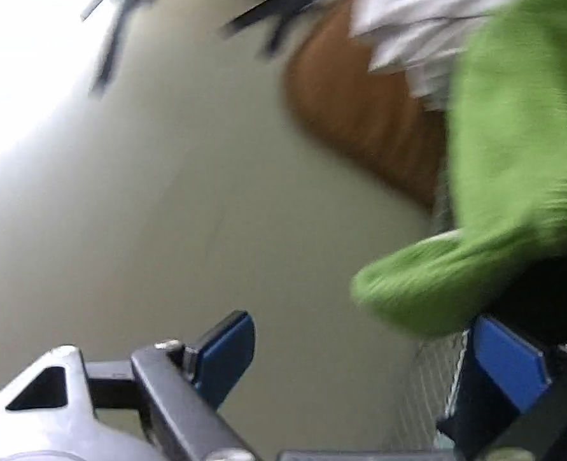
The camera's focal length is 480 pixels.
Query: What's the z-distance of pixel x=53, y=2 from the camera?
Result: about 18.8 inches
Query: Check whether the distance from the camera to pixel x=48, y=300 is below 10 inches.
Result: no
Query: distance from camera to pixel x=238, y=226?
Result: about 18.0 inches
